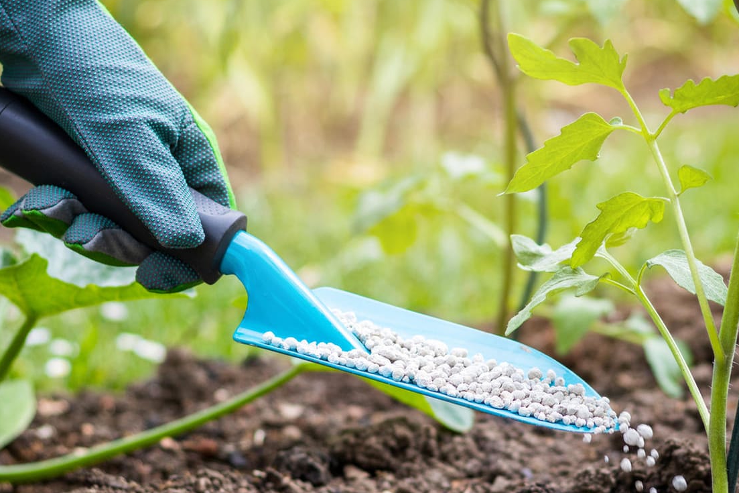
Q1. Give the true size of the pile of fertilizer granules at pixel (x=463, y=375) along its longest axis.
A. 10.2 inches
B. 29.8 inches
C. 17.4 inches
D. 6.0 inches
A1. D

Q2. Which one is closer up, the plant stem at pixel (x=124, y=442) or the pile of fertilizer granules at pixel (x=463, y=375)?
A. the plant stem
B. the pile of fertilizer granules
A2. B

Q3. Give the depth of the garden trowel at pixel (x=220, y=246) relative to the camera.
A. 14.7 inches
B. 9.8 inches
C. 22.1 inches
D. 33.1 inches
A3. C

